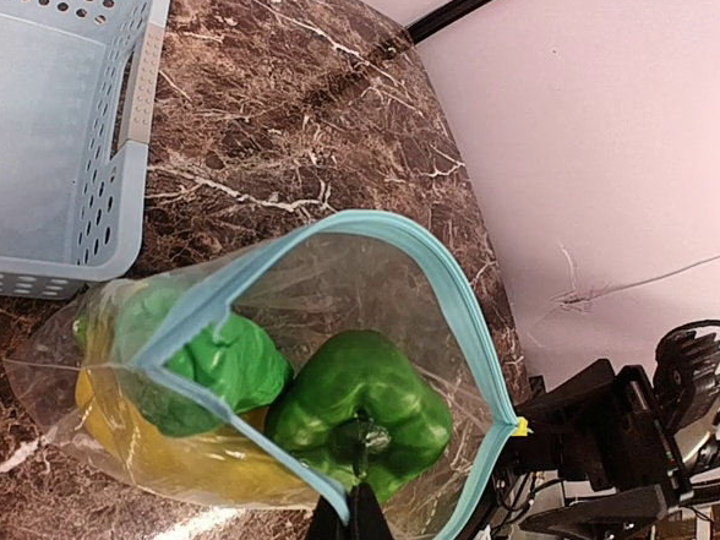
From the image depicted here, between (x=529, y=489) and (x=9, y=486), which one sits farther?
(x=529, y=489)

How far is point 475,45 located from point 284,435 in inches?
31.78

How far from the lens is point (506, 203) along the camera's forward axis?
2.408ft

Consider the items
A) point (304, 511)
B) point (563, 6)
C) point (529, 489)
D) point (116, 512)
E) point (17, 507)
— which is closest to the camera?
point (17, 507)

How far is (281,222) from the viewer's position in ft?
1.087

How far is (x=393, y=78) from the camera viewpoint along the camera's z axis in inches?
23.00

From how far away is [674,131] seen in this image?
1.753ft

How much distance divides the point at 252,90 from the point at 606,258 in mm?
609

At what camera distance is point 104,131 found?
0.186 m

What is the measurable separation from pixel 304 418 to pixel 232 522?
144 millimetres

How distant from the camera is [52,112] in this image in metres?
0.198

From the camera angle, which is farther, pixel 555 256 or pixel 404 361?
pixel 555 256

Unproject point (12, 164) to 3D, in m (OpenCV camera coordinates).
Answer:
(-0.195, -0.061, 0.175)

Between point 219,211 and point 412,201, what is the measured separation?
10.98 inches

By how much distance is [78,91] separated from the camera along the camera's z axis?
0.215m

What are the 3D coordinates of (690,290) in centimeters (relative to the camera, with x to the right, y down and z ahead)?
(54.6, 3.1, 54.6)

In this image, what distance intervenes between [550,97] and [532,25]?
0.150m

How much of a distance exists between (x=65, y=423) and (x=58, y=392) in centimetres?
1.6

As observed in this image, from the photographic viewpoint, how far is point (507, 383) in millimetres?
590

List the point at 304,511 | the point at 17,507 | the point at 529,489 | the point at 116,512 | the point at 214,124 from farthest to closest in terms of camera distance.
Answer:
the point at 529,489, the point at 214,124, the point at 304,511, the point at 116,512, the point at 17,507

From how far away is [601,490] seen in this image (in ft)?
0.723

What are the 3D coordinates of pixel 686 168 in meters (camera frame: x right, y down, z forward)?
(0.535, -0.167, 0.531)

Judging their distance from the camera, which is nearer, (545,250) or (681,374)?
(681,374)
